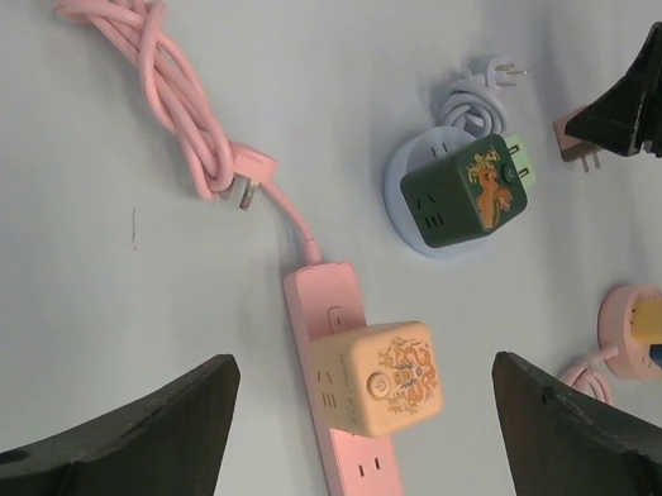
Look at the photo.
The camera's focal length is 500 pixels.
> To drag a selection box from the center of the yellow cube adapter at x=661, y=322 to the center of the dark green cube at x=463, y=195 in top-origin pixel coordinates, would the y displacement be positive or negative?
Negative
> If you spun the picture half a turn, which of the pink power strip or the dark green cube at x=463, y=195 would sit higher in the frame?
The pink power strip
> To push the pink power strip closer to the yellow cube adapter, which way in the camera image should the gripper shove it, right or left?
Right
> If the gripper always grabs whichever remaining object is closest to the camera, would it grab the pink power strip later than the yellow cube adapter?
No
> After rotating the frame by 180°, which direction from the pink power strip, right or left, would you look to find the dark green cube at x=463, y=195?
Left
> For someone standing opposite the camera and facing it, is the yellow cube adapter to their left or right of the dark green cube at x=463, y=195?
Left
